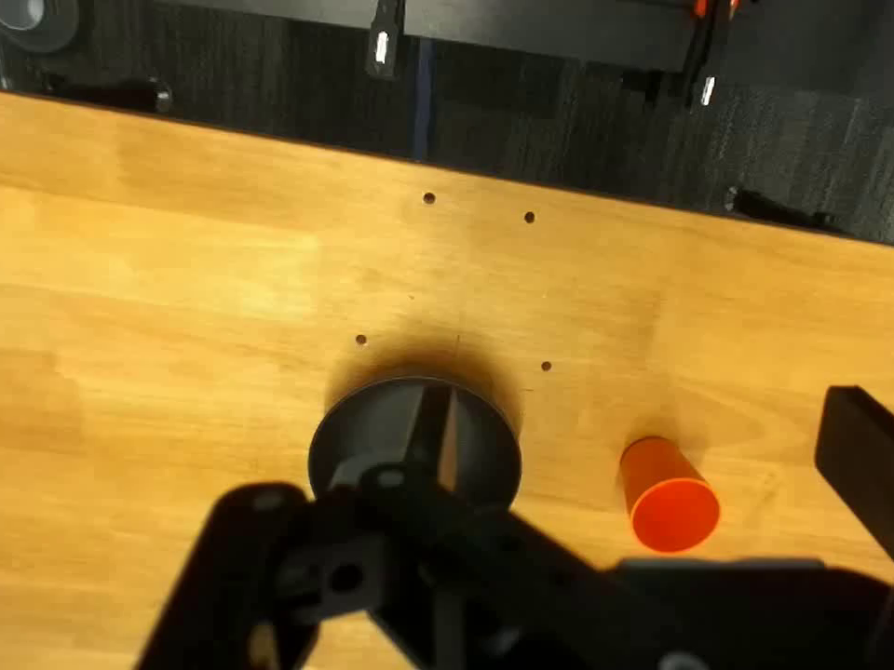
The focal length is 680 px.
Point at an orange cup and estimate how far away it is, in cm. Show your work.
Pixel: (666, 489)
Edge pixels: (629, 445), (695, 545)
Size in pixels = sqrt((695 - 629)**2 + (545 - 445)**2) = 120 px
Physical size ~ 10.2 cm
Distance from the camera = focal length * physical size / size in pixels = 680 * 10.2 / 120 = 57.8 cm
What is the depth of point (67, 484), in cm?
61.9
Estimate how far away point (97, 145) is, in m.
0.51
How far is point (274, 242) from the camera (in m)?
0.54
